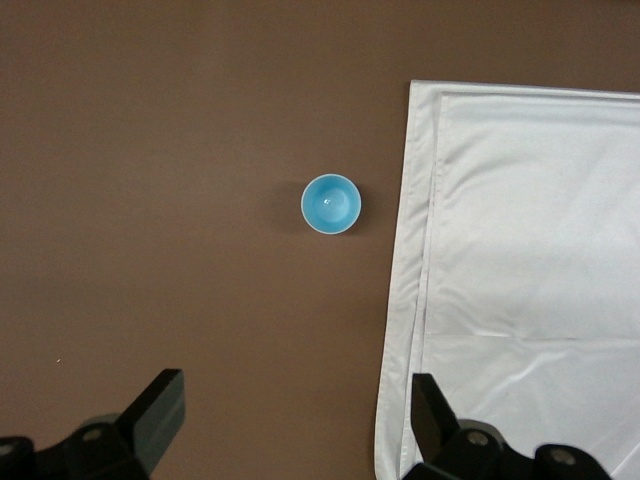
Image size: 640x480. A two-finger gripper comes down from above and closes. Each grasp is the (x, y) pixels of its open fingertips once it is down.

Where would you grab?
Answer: [[300, 199], [361, 213]]

